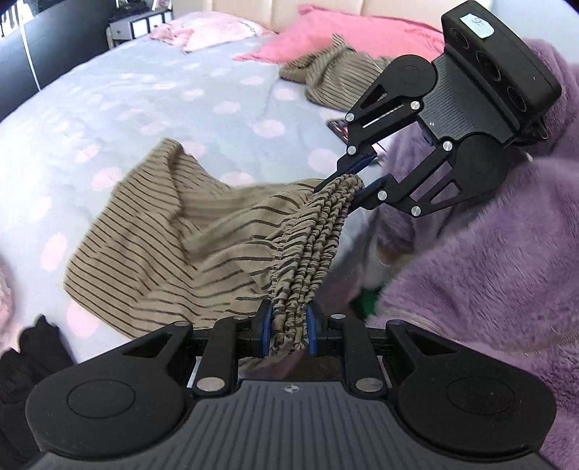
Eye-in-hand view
In terms of distance to the camera, between the point at column 237, row 133 and the point at column 372, row 371 the larger belongs to the point at column 237, row 133.
In terms of distance to the camera, between the point at column 160, row 81 and the point at column 249, row 114 the larger belongs to the point at column 160, row 81.
In terms of distance to the camera, between the point at column 182, row 68 and the point at column 216, row 353 the larger belongs to the point at column 182, row 68.
From the viewpoint of this photo, the point at column 186, row 45 is 85.1cm away.
The point at column 237, row 133 lies at a distance from the point at column 182, row 68 of about 52.0cm.
